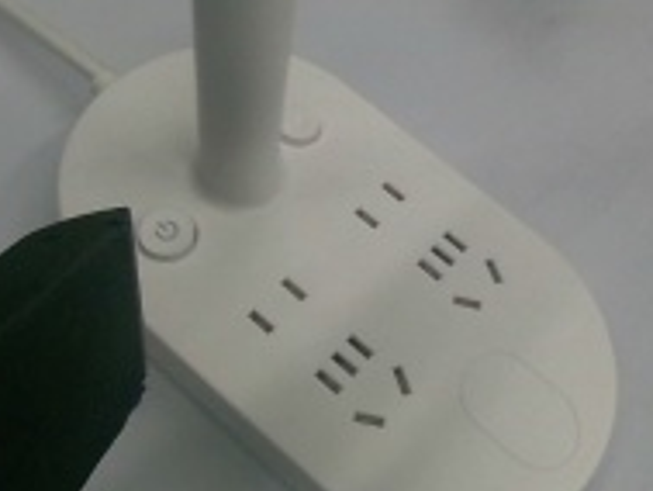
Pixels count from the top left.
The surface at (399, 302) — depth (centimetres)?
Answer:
21.1 centimetres.
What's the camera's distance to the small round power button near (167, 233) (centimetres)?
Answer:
21.2 centimetres.
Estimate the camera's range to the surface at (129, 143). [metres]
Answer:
0.226 metres.
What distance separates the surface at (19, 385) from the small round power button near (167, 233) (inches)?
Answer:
5.5 inches.
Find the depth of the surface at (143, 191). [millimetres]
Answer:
219 millimetres.
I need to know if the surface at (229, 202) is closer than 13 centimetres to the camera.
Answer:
No.
